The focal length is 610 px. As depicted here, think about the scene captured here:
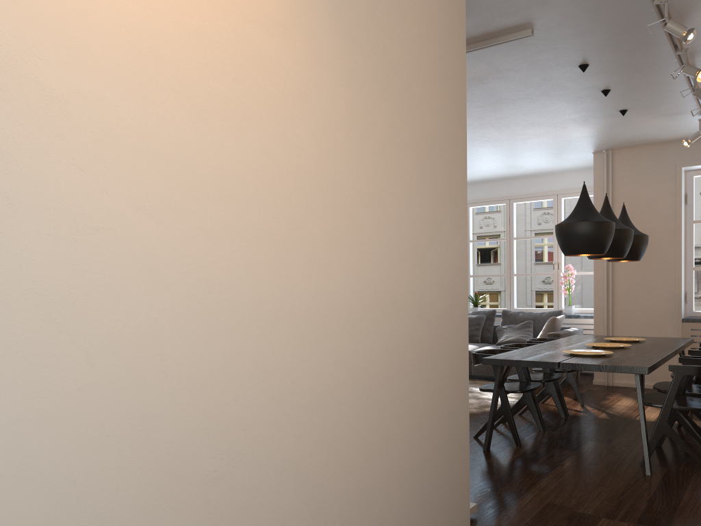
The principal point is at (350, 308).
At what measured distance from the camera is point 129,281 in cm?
132

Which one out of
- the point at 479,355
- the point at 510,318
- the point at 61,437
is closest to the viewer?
the point at 61,437

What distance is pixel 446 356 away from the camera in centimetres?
259

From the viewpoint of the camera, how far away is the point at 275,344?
1708mm

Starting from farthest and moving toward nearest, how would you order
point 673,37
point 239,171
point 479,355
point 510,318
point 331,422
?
point 510,318
point 479,355
point 673,37
point 331,422
point 239,171

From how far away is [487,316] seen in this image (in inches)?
332

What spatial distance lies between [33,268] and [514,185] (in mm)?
8377

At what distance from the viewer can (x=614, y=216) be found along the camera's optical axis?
16.2ft

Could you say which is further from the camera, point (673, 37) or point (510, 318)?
point (510, 318)

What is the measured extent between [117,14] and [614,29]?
3.48 m

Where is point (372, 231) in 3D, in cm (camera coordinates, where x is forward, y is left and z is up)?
(211, -8, 27)

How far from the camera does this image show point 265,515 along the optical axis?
1.68 m

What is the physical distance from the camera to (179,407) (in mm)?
1436

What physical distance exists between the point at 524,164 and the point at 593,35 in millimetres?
4081

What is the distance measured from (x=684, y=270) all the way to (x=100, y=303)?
23.5 feet

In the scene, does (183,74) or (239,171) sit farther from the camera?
(239,171)

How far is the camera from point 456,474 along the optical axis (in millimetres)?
2683

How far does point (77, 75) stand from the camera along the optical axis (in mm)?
1222

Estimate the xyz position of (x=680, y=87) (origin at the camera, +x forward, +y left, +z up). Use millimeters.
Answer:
(4916, -2677, 1796)

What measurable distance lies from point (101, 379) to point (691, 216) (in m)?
7.23

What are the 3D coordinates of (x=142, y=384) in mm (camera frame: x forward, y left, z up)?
(1351, 464, -170)

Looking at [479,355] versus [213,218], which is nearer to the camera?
[213,218]

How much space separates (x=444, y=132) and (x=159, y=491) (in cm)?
186
